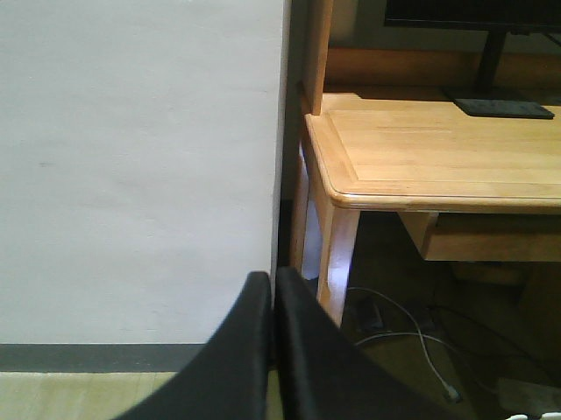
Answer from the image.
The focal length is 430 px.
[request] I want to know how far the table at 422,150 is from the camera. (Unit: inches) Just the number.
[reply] 27.5
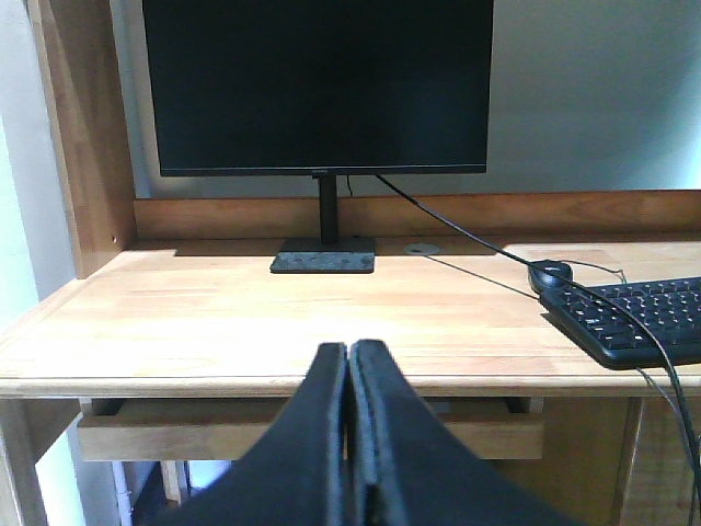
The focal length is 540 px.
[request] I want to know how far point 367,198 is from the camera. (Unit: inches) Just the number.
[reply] 41.4
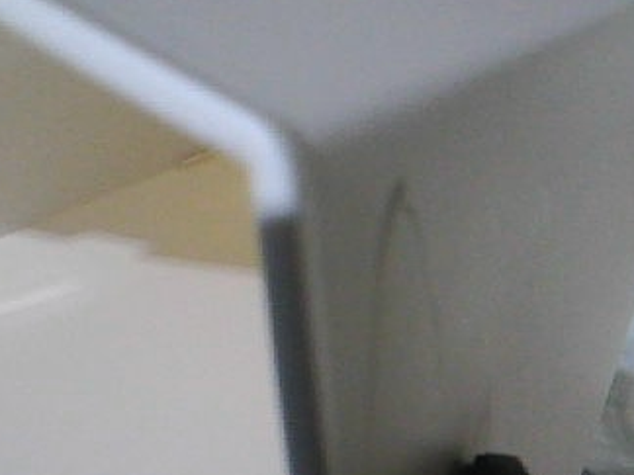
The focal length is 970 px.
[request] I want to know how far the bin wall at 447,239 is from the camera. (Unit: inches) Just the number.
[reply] 4.1
